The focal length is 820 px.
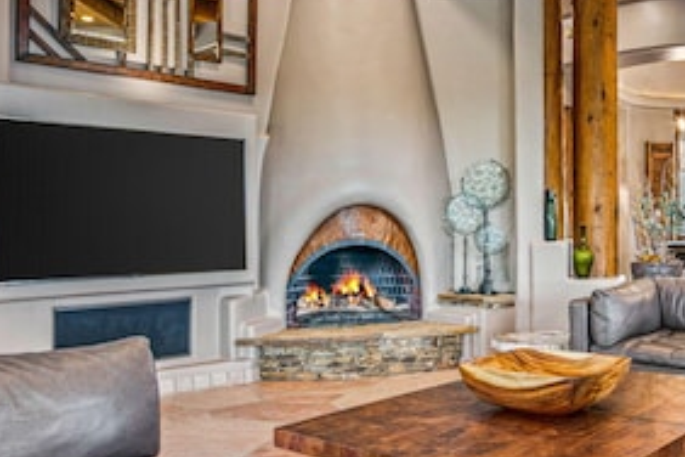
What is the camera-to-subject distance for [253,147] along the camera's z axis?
606cm

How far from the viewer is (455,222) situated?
6.63 m

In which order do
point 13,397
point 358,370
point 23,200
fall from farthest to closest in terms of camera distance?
point 358,370
point 23,200
point 13,397

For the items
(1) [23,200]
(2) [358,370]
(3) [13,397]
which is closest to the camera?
(3) [13,397]

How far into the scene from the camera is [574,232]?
6.62m

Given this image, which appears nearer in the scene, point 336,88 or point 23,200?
point 23,200

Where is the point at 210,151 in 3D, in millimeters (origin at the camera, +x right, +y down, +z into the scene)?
(-875, -533, 5819)

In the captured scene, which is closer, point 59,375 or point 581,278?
point 59,375

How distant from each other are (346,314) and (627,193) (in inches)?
271

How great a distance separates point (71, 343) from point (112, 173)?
1.06 metres

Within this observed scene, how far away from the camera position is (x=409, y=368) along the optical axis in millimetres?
6123

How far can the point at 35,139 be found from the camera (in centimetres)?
502

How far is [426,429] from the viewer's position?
2.78 metres

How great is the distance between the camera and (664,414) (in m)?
2.78

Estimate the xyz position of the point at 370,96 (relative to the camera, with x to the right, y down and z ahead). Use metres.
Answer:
(0.24, -1.04, 6.42)

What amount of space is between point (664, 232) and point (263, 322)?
7159 mm

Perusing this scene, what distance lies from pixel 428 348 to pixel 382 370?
391 mm

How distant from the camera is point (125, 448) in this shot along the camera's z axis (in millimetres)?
2637

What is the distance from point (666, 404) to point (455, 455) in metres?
0.96

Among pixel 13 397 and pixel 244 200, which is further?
pixel 244 200

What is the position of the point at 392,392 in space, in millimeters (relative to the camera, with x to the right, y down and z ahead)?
(350, 1077, 5467)

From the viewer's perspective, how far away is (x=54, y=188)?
513 centimetres

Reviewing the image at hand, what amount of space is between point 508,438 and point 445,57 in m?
4.68
